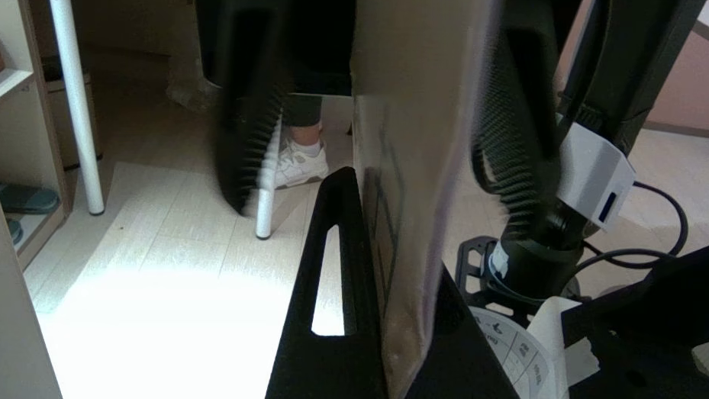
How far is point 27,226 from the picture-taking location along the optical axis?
1.16 meters

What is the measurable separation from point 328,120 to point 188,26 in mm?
613

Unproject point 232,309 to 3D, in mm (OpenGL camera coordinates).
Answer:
(-297, -267, -1182)

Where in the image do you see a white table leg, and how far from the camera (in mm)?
(75, 75), 1103 mm

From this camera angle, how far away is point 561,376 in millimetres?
231

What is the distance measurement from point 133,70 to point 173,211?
950 millimetres

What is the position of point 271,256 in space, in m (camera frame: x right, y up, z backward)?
(-0.230, -0.157, -1.344)

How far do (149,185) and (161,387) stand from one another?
0.69 metres

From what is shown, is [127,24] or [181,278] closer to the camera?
[181,278]

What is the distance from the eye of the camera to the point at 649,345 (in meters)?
0.24

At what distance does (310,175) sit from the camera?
5.331 ft

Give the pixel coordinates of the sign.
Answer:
[421,75]

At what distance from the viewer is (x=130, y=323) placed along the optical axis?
1085 millimetres

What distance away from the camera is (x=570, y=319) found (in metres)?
0.25

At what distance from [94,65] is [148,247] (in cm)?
115.6

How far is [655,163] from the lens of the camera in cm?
222.6

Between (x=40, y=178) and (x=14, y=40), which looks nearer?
(x=14, y=40)

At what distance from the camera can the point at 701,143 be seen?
2.51 meters

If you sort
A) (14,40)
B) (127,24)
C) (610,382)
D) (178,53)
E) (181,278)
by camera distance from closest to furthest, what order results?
1. (610,382)
2. (14,40)
3. (181,278)
4. (178,53)
5. (127,24)
